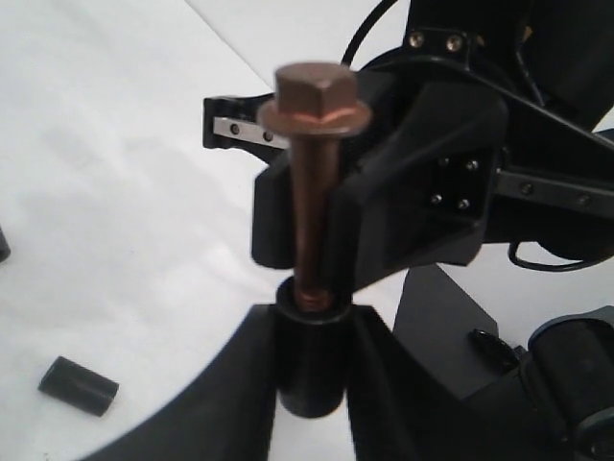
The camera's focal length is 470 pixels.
ok so point column 73, row 29 and point column 447, row 127, which one is further away from the camera in this shot
Answer: point column 73, row 29
If I'm looking through this camera, how far away is point column 121, row 434 in cm? Digits only.
Answer: 24.1
Need the farther of point column 515, row 105 and point column 363, row 404 from the camera.
Answer: point column 515, row 105
